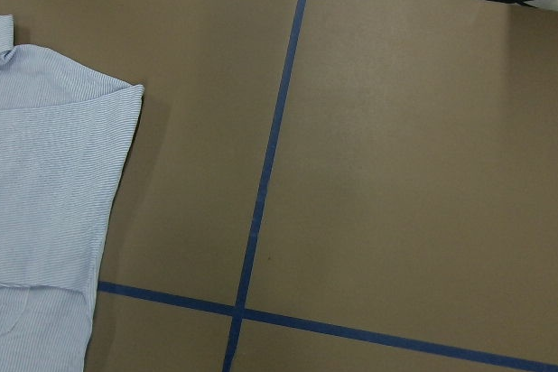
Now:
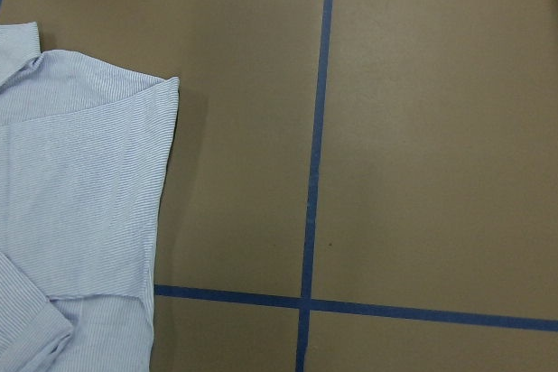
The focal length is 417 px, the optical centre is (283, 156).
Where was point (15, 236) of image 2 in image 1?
out of view
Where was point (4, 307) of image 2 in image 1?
out of view
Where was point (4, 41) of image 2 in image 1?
out of view
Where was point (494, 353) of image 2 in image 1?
out of view
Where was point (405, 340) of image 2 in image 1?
out of view
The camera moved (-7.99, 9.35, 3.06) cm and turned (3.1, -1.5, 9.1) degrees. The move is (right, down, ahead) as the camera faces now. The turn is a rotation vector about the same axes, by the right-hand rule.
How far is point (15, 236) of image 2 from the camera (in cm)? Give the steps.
Match in image 1: out of view, so can't triangulate
Estimated depth ≈ 40.3 cm
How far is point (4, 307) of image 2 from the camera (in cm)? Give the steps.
Match in image 1: out of view, so can't triangulate
Estimated depth ≈ 37.7 cm
